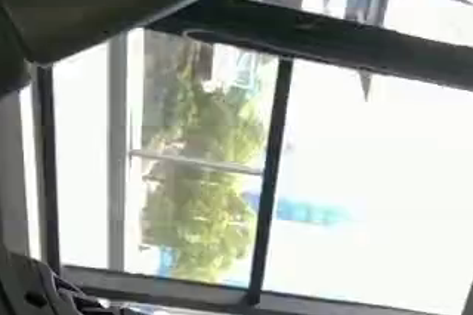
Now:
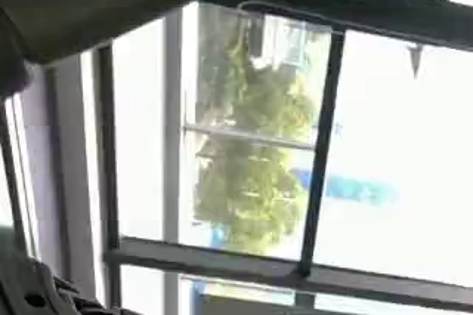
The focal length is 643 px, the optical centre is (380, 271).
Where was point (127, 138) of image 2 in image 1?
[70, 162]
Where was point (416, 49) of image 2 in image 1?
[365, 74]
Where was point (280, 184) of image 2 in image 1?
[230, 207]
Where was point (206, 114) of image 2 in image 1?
[154, 137]
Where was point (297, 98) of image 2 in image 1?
[248, 120]
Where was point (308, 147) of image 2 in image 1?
[256, 172]
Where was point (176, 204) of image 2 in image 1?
[122, 229]
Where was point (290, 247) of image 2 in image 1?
[241, 271]
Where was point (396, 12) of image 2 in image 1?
[345, 40]
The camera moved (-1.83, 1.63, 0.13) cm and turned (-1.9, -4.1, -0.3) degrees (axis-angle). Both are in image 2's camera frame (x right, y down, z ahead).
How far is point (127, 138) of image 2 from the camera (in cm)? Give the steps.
Match in image 1: (70, 162)
Lens distortion: small
Corrected for the turn = (70, 162) rotated by (1.9, 4.1, 0.3) degrees = (124, 142)
Shift in y = 142 - 138 = 4 px, too small to triangulate
Depth ≈ 315.2 cm
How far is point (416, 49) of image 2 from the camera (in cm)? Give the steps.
Match in image 1: (365, 74)
Lens distortion: small
Corrected for the turn = (365, 74) rotated by (1.9, 4.1, 0.3) degrees = (412, 50)
Shift in x = 412 - 416 = -4 px, too small to triangulate
Depth ≈ 291.3 cm
